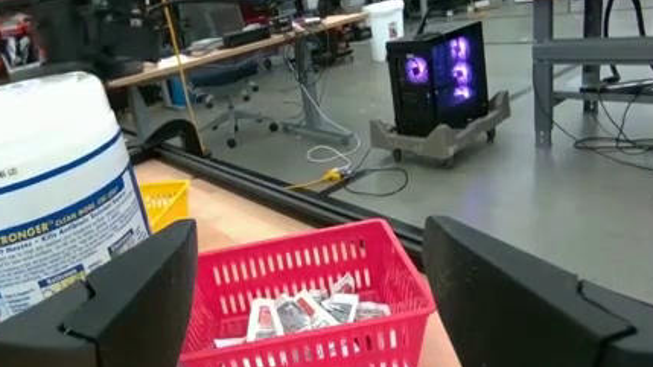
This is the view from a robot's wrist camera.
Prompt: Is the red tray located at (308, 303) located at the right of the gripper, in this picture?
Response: yes

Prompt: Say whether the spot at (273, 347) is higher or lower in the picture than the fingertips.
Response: lower

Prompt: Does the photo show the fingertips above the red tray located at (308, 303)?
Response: yes

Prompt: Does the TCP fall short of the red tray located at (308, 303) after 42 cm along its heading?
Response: no

